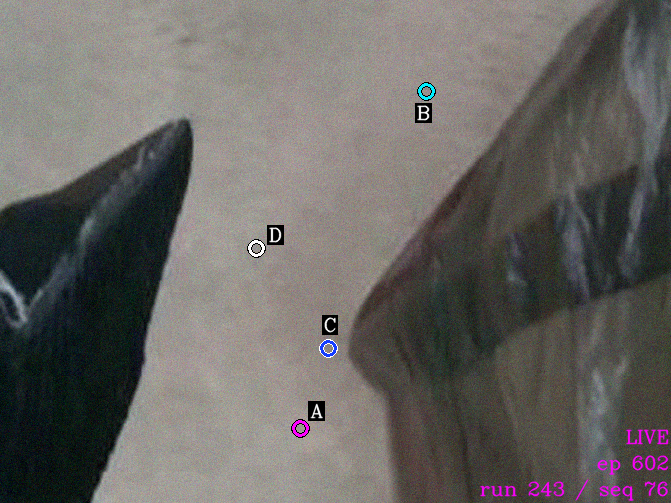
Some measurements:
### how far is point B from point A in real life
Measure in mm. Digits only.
119

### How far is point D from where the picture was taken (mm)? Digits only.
300

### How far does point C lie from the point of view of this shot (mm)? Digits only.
295

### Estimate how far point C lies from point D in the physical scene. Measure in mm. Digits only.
42

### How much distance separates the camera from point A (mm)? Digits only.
289

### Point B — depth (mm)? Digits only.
316

